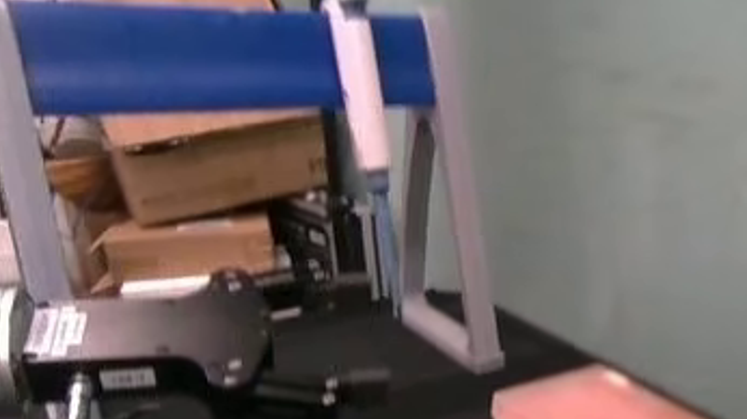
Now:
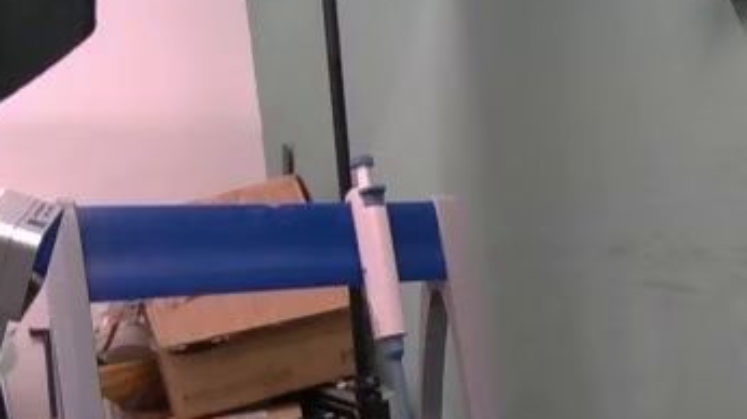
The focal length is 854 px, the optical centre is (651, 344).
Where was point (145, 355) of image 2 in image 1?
[97, 152]
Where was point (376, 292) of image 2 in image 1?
[359, 119]
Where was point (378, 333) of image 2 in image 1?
[361, 164]
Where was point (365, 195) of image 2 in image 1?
[346, 6]
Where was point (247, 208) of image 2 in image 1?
[208, 13]
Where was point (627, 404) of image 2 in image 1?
[614, 241]
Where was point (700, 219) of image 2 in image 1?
[707, 48]
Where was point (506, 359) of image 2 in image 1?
[487, 183]
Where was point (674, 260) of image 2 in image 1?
[675, 91]
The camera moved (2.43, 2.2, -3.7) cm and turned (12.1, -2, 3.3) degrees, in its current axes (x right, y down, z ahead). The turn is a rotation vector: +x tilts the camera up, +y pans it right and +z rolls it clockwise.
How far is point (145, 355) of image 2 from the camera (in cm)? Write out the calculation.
In image 1: (97, 152)
Lens distortion: too large to triangulate
Depth ~ 191.8 cm
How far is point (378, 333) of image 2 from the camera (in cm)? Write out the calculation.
In image 1: (361, 164)
Lens distortion: small
With the camera's turn undone = (361, 164) rotated by (-12.1, 2, -3.3) degrees = (395, 363)
Disparity in y = 363 - 333 = 30 px
Pixels from centre = 363 - 344 = 19 px
Depth = (focal length * move down - pixels from centre * move ahead) / disparity = (854 * 2.2 - 19 * (-3.7)) / 30 = (1878.8 - (-70.3)) / 30 = 1949.1 / 30 = 65.0 cm
